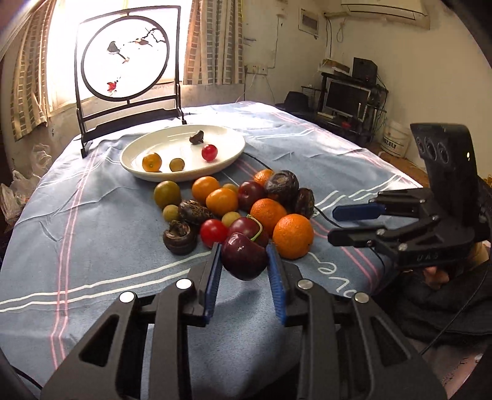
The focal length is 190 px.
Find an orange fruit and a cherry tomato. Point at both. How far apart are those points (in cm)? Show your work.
Orange fruit: at (292, 238), depth ≈ 17.1 cm
Cherry tomato: at (214, 231), depth ≈ 18.7 cm
Offset in the image plane ≈ 7.6 cm
Depth offset = 18.7 − 17.1 = 1.6 cm
Distance = √(offset in the image plane² + depth offset²) = √(7.6² + 1.6²) = 7.8 cm
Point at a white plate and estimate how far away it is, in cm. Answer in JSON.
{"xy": [171, 143], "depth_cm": 41.1}
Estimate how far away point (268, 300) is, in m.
0.136
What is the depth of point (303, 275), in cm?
16.0
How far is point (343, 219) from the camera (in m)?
0.189
